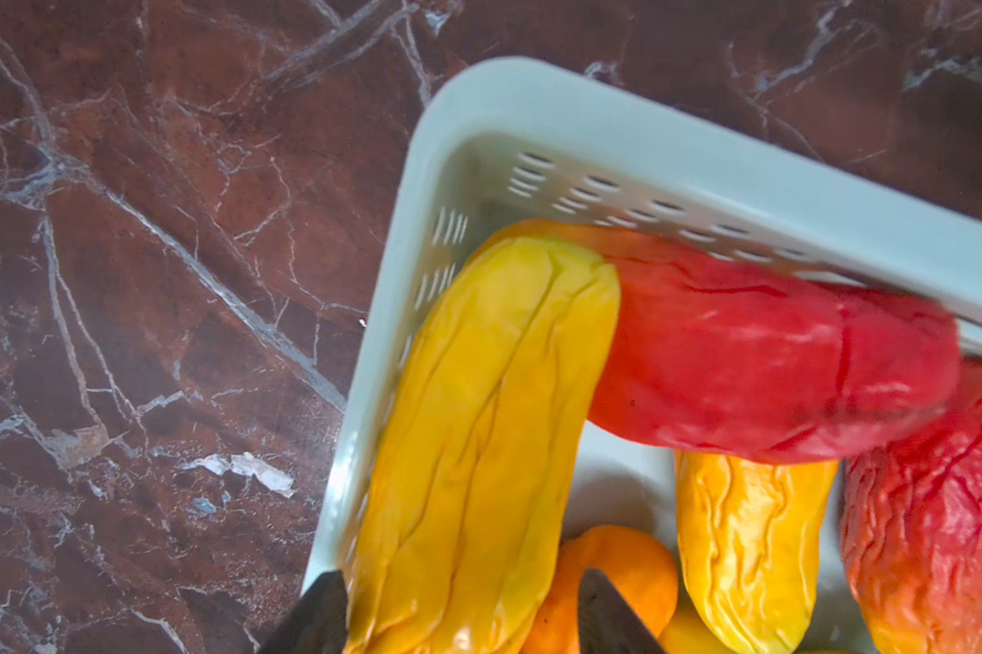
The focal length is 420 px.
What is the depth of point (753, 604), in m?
0.142
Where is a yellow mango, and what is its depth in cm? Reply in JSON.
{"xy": [451, 567], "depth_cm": 8.7}
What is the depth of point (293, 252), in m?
0.167
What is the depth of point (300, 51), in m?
0.149
